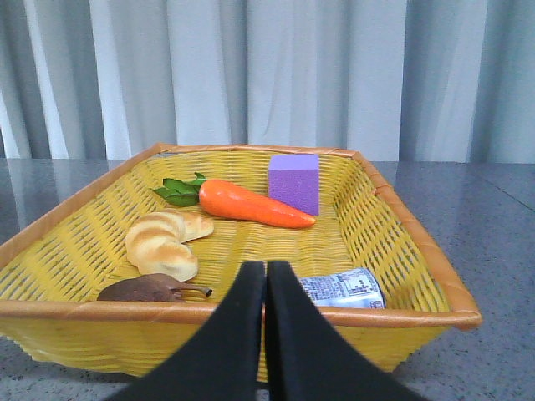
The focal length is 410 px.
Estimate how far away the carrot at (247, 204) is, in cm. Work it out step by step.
Real span ≈ 18.3 cm
Edges: (163, 182), (315, 222)
Span in pixels = sqrt((315 - 163)^2 + (222 - 182)^2) = 157 px
Distance = focal length * real span / span in pixels = 410 * 18.3 / 157 = 47.8 cm
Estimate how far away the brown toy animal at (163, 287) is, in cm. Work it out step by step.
Real span ≈ 7.2 cm
Edges: (107, 287), (205, 287)
Span in pixels = 205 - 107 = 98 px
Distance = focal length * real span / span in pixels = 410 * 7.2 / 98 = 30.1 cm
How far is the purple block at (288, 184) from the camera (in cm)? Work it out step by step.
Real span ≈ 5.8 cm
Edges: (268, 184), (318, 184)
Span in pixels = 318 - 268 = 50 px
Distance = focal length * real span / span in pixels = 410 * 5.8 / 50 = 47.6 cm
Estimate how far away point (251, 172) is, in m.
0.56
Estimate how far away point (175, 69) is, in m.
0.71
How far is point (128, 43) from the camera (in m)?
0.71
